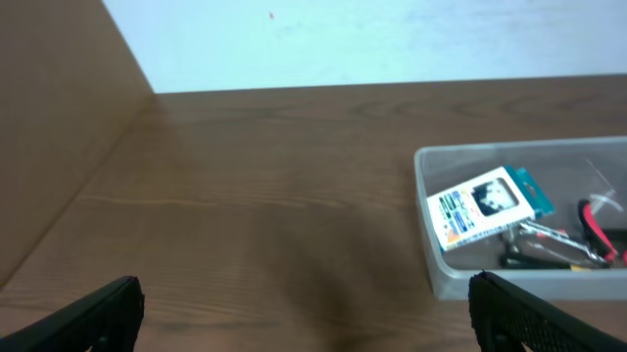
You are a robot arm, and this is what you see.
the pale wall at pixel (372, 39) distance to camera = 25 inches
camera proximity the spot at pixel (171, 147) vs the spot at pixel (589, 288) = The spot at pixel (589, 288)
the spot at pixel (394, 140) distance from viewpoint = 23 inches
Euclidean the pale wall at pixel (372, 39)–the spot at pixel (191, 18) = 15 inches
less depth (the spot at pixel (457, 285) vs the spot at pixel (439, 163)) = The spot at pixel (457, 285)
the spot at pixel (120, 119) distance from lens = 28 inches
